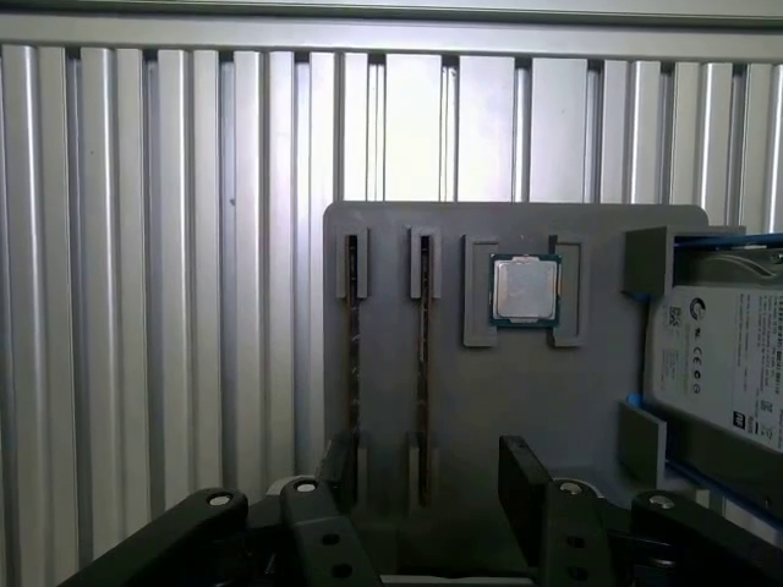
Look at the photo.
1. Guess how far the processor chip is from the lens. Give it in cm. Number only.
24.3
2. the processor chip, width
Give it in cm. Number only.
3.4
